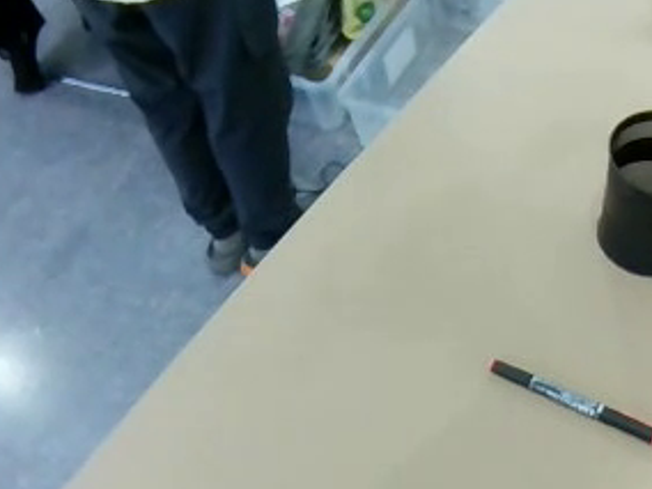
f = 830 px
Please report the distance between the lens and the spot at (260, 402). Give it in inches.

24.0 inches

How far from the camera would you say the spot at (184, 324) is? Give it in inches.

70.9 inches

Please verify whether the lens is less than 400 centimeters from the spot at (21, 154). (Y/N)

Y

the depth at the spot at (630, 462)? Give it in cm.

53.3 centimeters

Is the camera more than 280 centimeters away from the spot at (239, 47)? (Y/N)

N

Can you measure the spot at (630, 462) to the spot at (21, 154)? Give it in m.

2.058 meters

